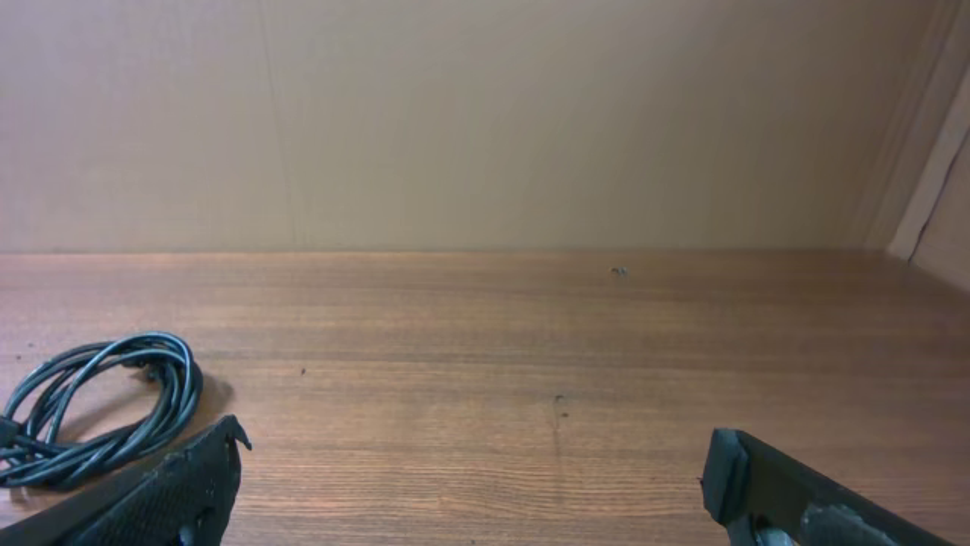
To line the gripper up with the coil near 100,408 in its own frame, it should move 0.29 m left and 0.18 m down.
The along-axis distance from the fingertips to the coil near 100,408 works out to 0.22 m.
